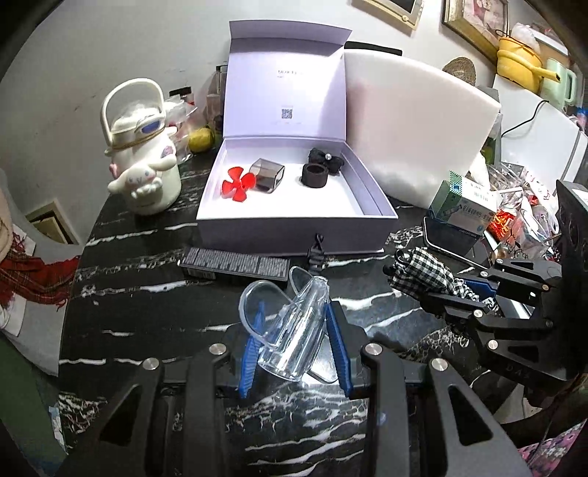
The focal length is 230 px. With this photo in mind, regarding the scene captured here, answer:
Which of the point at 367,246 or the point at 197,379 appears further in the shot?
the point at 367,246

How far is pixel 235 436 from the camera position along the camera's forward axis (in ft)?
0.433

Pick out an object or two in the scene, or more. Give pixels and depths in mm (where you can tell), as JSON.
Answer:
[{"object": "black bow", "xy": [325, 157], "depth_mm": 374}, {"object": "open white box", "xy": [294, 235], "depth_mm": 242}, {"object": "white character kettle", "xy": [143, 153], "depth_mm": 216}, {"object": "smoky grey case", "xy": [268, 174], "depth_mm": 320}, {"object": "black ribbed bar", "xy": [235, 265], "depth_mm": 225}, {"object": "black ring", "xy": [314, 175]}]

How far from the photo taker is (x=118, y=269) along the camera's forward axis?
0.225 metres

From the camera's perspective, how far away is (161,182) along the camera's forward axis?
0.245m

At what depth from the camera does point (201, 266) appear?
221 mm

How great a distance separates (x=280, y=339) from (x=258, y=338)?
0.48 inches

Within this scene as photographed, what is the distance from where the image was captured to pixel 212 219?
21.2cm

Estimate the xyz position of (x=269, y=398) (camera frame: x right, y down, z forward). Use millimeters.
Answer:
(-20, 127, 159)

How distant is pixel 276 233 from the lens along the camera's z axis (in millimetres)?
237

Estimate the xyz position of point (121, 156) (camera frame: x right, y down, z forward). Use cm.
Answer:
(-21.5, -11.5, 20.5)

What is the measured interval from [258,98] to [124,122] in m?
0.237

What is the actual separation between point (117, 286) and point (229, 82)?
0.377 metres

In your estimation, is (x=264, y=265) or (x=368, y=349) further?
(x=264, y=265)

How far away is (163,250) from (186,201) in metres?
0.101

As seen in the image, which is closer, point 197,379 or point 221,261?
point 197,379

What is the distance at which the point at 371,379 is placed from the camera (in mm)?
67

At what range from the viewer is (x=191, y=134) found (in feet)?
1.303
